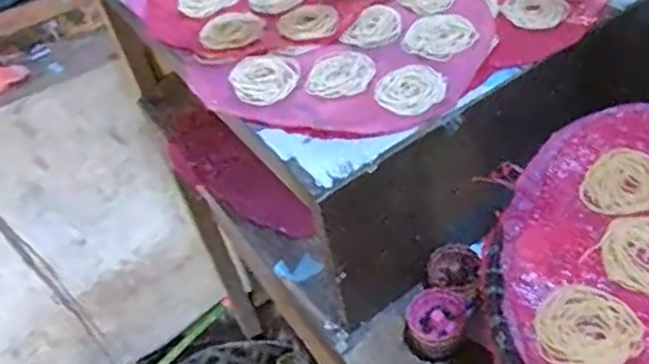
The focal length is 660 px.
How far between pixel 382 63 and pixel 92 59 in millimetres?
670

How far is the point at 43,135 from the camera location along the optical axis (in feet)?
4.012

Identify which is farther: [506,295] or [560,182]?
[560,182]

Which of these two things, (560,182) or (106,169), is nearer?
(560,182)

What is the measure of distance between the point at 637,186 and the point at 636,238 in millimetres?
57

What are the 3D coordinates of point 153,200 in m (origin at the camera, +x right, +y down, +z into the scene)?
(-0.328, 0.033, 1.401)

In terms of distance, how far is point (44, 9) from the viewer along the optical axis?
44.17 inches

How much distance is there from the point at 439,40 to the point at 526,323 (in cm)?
35.7

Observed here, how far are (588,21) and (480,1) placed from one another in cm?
13.0

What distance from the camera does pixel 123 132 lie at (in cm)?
128.6

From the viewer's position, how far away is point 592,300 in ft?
1.587

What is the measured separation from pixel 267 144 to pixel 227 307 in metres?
1.069

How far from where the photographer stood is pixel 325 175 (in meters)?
0.631

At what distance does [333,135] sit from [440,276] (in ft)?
0.732

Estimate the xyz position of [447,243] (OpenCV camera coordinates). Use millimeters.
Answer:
(147, 71, 769)

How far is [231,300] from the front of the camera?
5.454ft

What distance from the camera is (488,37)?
2.332ft

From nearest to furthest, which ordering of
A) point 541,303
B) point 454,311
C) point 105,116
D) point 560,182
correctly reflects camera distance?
point 541,303 < point 560,182 < point 454,311 < point 105,116

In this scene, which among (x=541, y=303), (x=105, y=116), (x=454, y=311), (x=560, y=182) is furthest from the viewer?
(x=105, y=116)

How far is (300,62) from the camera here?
743 millimetres

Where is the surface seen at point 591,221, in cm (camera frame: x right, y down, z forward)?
(22.6, 3.4, 53.4)

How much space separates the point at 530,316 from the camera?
19.06 inches

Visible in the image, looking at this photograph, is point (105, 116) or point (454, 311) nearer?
point (454, 311)
